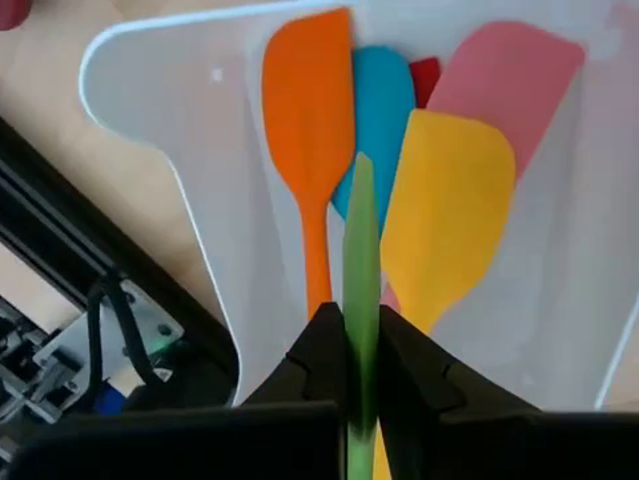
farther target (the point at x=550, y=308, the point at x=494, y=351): the point at x=494, y=351
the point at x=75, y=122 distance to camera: 0.209 m
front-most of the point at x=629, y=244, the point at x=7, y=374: the point at x=629, y=244
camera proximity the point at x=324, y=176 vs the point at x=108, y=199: the point at x=324, y=176
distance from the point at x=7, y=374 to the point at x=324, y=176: 1.790 m
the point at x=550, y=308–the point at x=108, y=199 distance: 0.232 m
